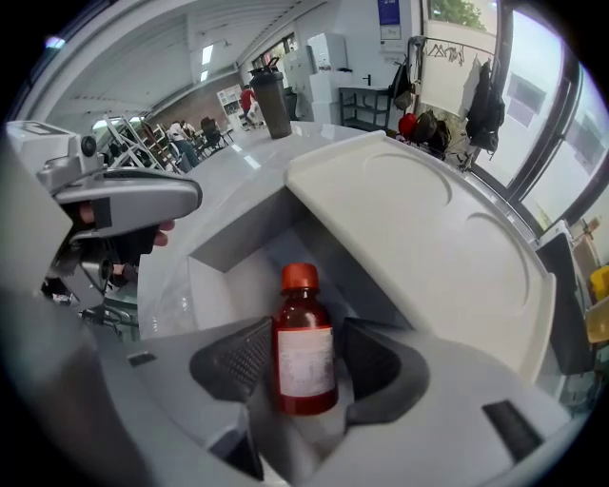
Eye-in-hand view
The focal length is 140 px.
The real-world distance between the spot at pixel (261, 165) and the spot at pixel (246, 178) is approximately 5 centimetres.
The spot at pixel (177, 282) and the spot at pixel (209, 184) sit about 26 centimetres from each other.
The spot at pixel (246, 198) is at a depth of 24 centimetres.
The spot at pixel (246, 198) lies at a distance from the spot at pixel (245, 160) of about 18 centimetres.
